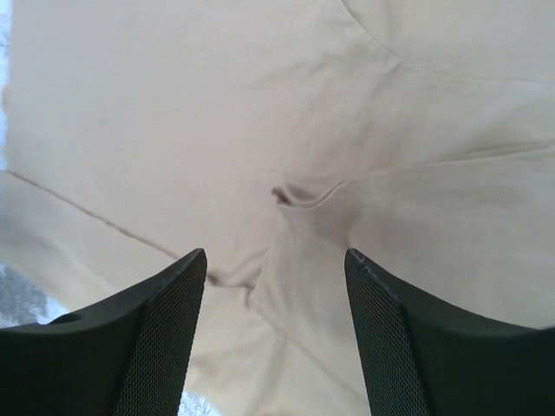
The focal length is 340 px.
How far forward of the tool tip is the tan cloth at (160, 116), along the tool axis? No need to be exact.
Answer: 6 inches
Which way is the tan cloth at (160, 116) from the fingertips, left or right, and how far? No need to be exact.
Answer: 4 inches to the left
